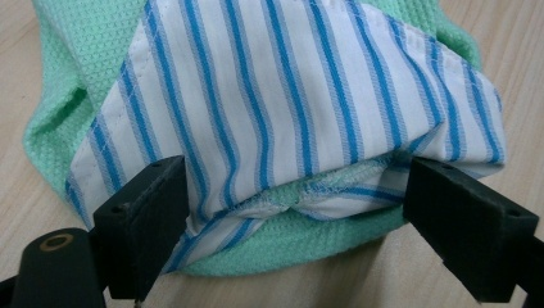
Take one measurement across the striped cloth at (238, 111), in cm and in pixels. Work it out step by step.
True size ≈ 12.4 cm
Edge pixels: (74, 160), (449, 50)
Size in the image = sqrt((449 - 74)^2 + (160 - 50)^2) = 391 px
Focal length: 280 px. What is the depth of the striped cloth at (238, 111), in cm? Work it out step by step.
Depth = focal length * true size / size in the image = 280 * 12.4 / 391 = 8.9 cm
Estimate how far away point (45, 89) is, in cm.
11.0
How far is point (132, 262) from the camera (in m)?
0.060
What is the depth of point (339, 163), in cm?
8.2
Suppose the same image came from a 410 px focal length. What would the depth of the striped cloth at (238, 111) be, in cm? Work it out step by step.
Depth = focal length * true size / size in the image = 410 * 12.4 / 391 = 13.0 cm
